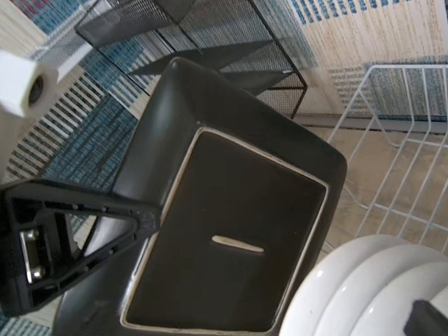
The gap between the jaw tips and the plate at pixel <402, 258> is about 175 millimetres.
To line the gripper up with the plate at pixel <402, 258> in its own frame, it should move 109 millimetres right and 85 millimetres down.
